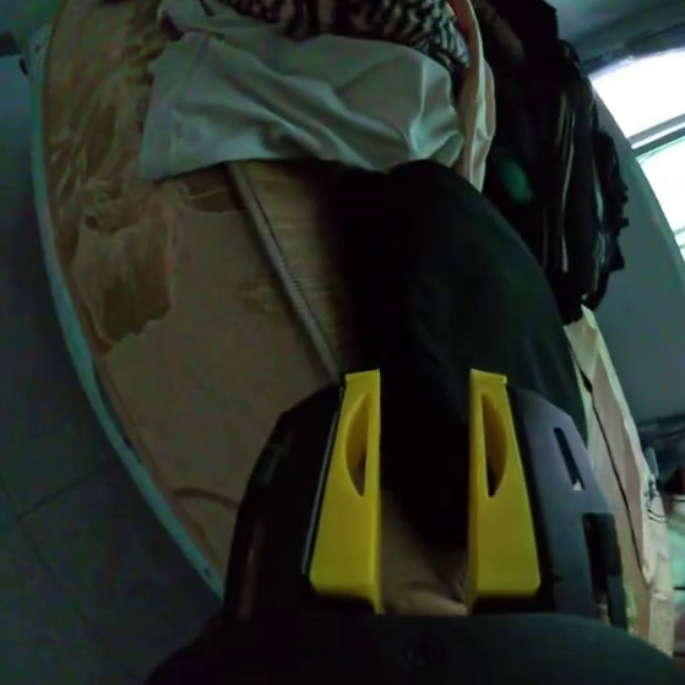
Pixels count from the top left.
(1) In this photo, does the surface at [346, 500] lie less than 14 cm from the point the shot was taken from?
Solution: yep
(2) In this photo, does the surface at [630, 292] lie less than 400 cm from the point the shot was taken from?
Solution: yep
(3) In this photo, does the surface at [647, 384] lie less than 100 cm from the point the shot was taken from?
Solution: nope
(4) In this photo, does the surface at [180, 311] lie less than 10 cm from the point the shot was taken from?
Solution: nope
